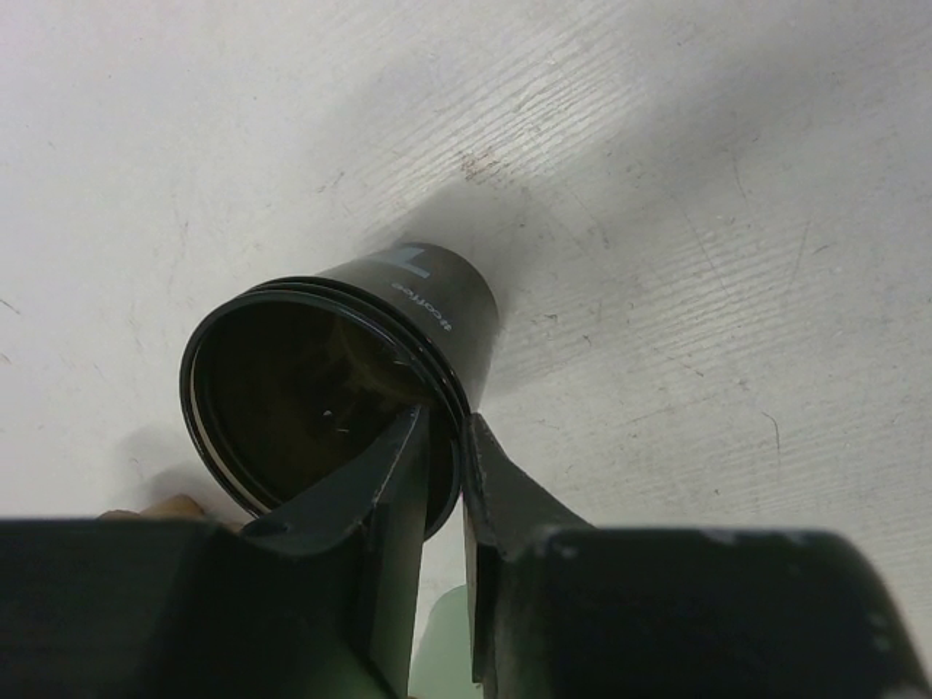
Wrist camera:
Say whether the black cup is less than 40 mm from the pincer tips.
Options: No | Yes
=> No
